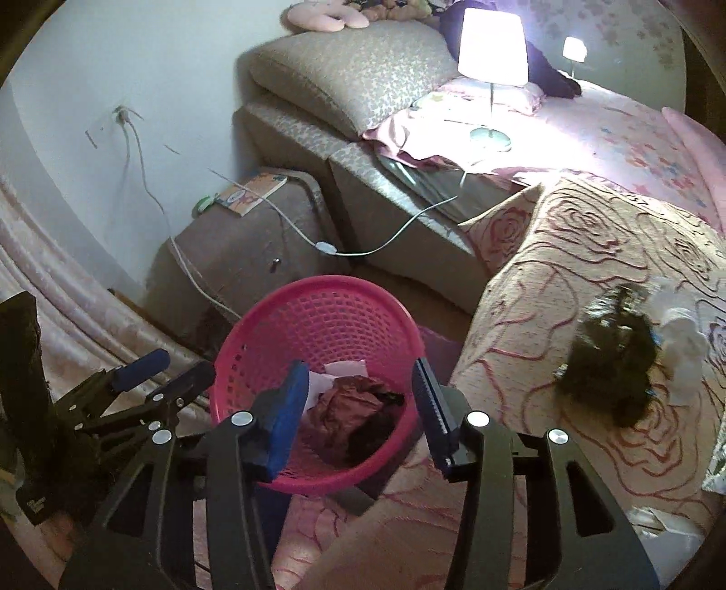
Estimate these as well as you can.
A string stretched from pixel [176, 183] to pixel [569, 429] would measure 108.6 cm.
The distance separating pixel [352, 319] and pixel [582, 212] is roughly 25.8 cm.
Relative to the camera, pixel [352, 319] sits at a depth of 31.2 cm.
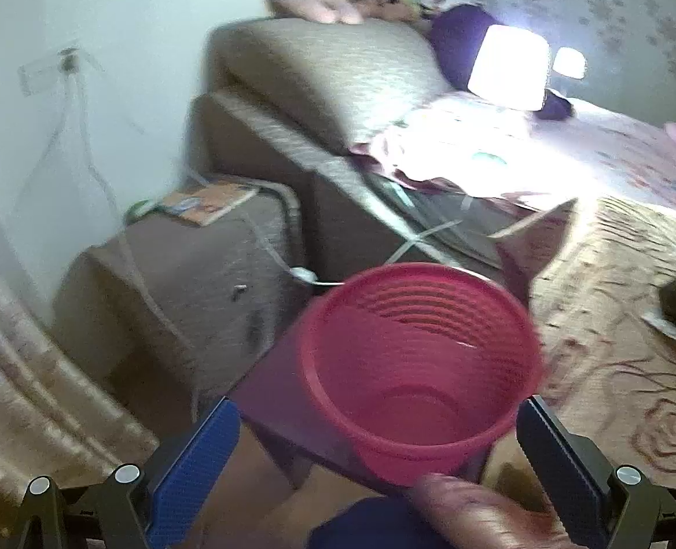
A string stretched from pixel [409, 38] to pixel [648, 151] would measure 109.4 cm.
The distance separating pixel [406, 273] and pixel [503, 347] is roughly 12.5 cm.
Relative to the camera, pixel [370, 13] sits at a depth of 117.3 cm.
